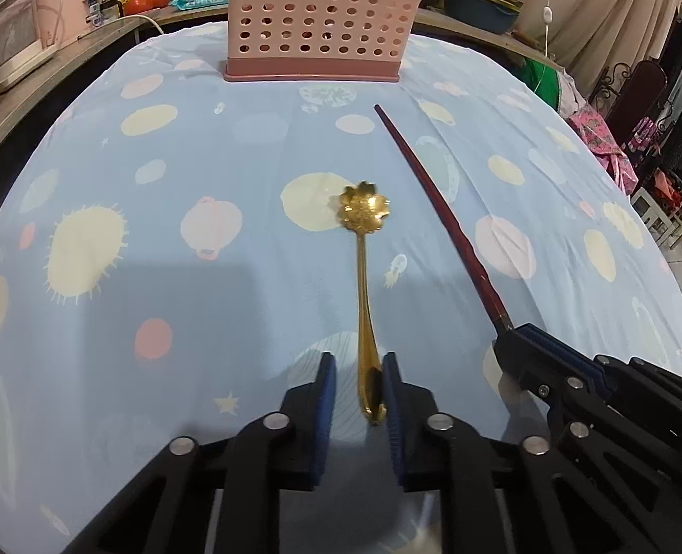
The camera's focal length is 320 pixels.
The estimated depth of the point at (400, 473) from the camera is 2.6 inches.
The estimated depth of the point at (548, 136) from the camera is 11.4 inches.
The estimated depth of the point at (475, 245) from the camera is 6.8 inches.
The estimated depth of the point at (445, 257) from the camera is 6.5 inches.
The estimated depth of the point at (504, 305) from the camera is 6.1 inches.
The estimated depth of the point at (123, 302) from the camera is 5.0 inches.
